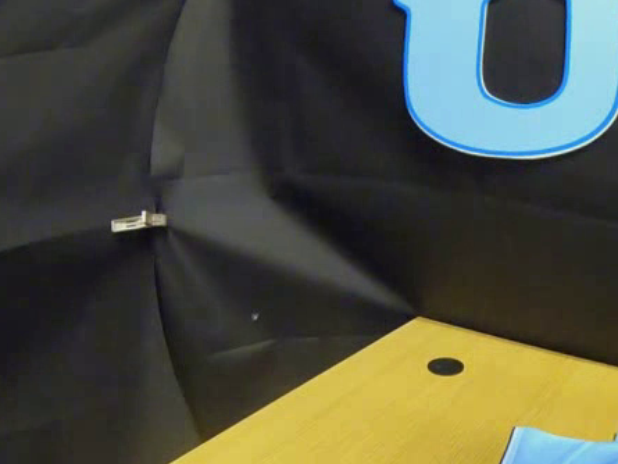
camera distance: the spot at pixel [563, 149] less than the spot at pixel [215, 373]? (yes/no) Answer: yes
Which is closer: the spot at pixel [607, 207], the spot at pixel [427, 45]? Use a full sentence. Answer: Depth-wise, of the spot at pixel [607, 207] and the spot at pixel [427, 45], the nearer is the spot at pixel [607, 207].
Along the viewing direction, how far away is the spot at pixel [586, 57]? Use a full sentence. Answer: By my estimate, the spot at pixel [586, 57] is 39.9 centimeters from the camera.
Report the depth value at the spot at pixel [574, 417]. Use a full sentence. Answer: In camera coordinates, the spot at pixel [574, 417] has a depth of 40.3 centimeters.
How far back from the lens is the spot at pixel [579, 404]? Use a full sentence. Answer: In camera coordinates, the spot at pixel [579, 404] has a depth of 42.4 centimeters.
